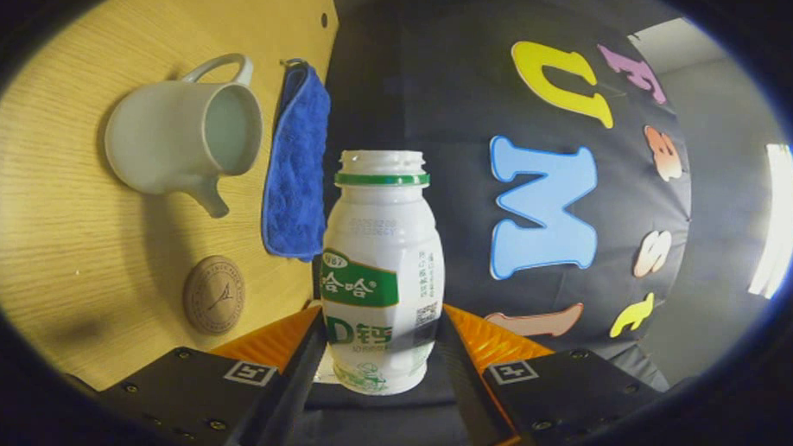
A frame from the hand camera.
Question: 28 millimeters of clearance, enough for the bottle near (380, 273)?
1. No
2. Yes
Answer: 1

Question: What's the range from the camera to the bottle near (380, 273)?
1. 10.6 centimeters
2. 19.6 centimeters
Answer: 1

